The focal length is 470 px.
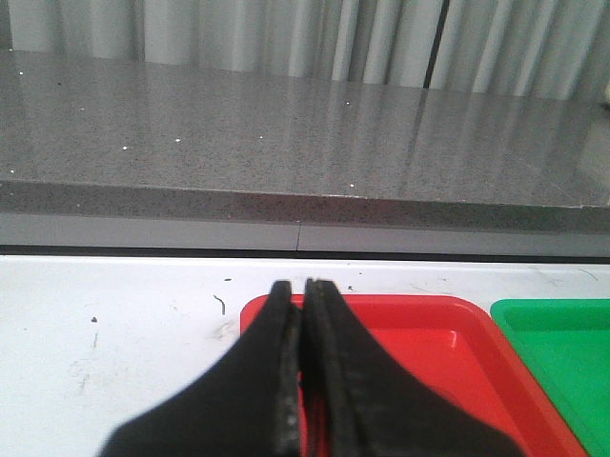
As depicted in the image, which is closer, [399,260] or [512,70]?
[399,260]

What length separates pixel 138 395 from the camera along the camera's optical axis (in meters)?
0.40

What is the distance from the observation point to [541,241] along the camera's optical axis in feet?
2.11

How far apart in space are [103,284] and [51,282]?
0.05 meters

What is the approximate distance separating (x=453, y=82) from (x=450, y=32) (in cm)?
11.9

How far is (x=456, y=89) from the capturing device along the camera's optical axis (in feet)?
3.77

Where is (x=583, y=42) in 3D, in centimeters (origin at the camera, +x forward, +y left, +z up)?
(107.8, -63.6, 37.8)

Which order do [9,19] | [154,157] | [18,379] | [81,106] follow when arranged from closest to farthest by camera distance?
[18,379], [154,157], [81,106], [9,19]

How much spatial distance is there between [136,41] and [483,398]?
0.97 meters

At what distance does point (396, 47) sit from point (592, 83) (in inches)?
19.86

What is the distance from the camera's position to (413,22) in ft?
3.47

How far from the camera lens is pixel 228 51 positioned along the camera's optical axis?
1035mm

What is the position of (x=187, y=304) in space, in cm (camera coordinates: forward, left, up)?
(50.8, 12.9, -10.5)

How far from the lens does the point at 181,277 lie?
21.60 inches

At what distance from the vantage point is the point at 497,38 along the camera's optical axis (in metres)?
1.06

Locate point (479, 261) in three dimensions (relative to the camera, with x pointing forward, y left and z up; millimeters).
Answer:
(651, -241, -75)

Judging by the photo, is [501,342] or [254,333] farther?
[501,342]

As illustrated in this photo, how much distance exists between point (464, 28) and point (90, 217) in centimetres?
92.1

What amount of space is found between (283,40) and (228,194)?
1.965 feet

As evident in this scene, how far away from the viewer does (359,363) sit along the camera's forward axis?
81 mm

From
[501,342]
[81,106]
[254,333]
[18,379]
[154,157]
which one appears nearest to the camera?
[254,333]

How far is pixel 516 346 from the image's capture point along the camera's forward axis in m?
0.47

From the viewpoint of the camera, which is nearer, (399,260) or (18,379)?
(18,379)
